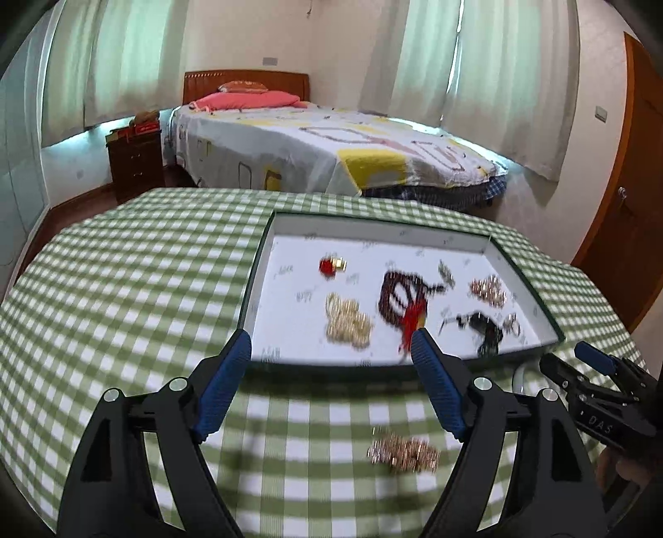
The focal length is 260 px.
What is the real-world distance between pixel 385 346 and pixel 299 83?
2883 millimetres

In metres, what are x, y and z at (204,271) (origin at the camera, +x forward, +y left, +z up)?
(0.254, 0.139, -0.005)

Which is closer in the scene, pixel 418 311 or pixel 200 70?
pixel 418 311

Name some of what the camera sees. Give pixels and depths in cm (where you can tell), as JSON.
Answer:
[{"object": "tabletop", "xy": [124, 269], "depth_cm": 23.4}, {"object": "pearl strand", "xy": [347, 321]}, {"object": "tray", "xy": [489, 240], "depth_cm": 34.4}, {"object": "red-and-gold charm", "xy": [332, 265], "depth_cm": 28.1}]

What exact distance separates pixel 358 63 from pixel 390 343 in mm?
2499

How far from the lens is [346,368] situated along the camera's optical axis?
6.14 inches

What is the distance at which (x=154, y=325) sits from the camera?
0.187m

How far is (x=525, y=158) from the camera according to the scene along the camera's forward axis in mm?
1127

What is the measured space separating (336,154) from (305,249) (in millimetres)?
269

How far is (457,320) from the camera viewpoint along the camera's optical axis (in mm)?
241

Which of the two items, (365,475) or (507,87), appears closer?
(365,475)

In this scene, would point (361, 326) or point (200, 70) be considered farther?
point (200, 70)

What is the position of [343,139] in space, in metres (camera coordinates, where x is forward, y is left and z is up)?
(0.622, -0.031, 0.342)

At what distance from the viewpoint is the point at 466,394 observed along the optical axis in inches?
2.69

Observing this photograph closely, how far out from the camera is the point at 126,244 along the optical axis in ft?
0.887

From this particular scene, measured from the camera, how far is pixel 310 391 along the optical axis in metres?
0.170

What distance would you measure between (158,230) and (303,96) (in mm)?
2711

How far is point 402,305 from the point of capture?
0.811ft
